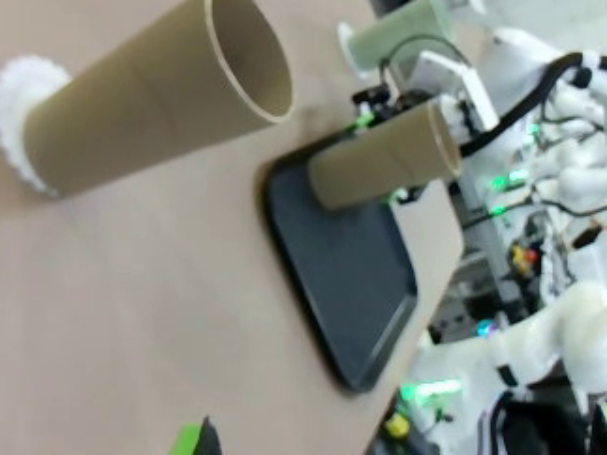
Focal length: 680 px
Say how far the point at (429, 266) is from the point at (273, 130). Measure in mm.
446 millimeters.
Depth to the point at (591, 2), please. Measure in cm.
489.2 centimeters.
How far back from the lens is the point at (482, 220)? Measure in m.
2.466 meters.
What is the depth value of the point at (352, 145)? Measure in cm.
74.4 centimeters.
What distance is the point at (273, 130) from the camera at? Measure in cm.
74.0 centimeters.
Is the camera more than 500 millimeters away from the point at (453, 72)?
Yes.
